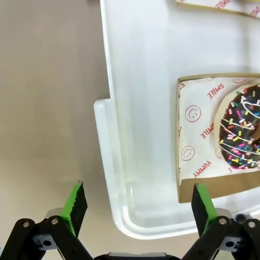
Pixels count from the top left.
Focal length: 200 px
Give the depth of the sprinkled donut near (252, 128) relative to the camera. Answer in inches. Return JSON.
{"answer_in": 6.5}

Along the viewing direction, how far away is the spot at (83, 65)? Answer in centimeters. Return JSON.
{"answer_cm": 18.7}

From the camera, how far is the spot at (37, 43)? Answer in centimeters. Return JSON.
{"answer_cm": 17.7}

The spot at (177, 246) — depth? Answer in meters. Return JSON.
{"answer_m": 0.281}

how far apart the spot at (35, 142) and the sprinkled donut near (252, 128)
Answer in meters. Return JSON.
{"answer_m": 0.235}

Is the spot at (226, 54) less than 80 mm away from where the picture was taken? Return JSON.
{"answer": false}

